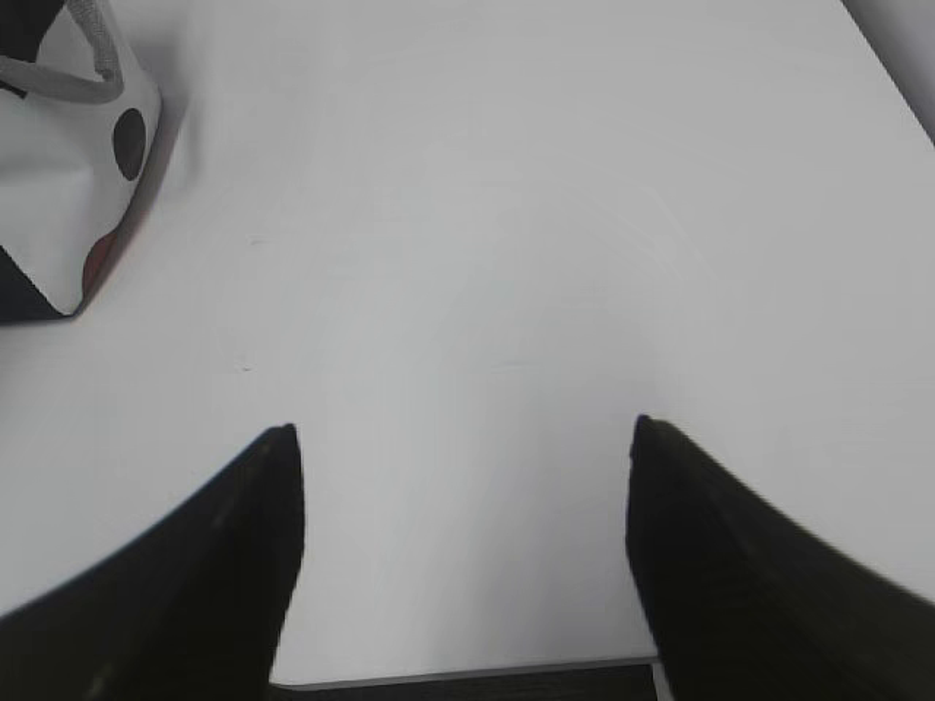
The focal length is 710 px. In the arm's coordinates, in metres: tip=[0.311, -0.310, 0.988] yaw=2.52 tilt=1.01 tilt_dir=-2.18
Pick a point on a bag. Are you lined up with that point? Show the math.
Bag: pixel (79, 102)
Going straight down, the gripper lands at: (466, 671)
Error right in the image ≈ -0.210 m
Error up in the image ≈ 0.281 m
Image right, in the arm's axes = (cos(yaw), sin(yaw)) = (cos(2.52), sin(2.52)) = (-0.813, 0.582)
Image up, in the arm's axes = (-sin(yaw), cos(yaw)) = (-0.582, -0.813)
Move = error right * image right + error up * image up = -0.210 * (-0.813, 0.582) + 0.281 * (-0.582, -0.813) = (0.007, -0.351) m
New position = tip + move = (0.311, -0.310) + (0.007, -0.351) = (0.318, -0.661) m
Distance to move = sqrt(0.007^2 + (-0.351)^2) = 0.351 m
Lined up (within 0.02 m)? 0.351 >= 0.02, so no
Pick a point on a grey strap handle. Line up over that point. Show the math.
Grey strap handle: pixel (27, 76)
Going straight down, the gripper lands at: (466, 671)
Error right in the image ≈ -0.223 m
Error up in the image ≈ 0.270 m
Image right, in the arm's axes = (cos(yaw), sin(yaw)) = (cos(2.52), sin(2.52)) = (-0.813, 0.582)
Image up, in the arm's axes = (-sin(yaw), cos(yaw)) = (-0.582, -0.813)
Move = error right * image right + error up * image up = -0.223 * (-0.813, 0.582) + 0.270 * (-0.582, -0.813) = (0.024, -0.349) m
New position = tip + move = (0.311, -0.310) + (0.024, -0.349) = (0.335, -0.659) m
Distance to move = sqrt(0.024^2 + (-0.349)^2) = 0.350 m
Already lined up (within 0.02 m)? 0.350 >= 0.02, so no
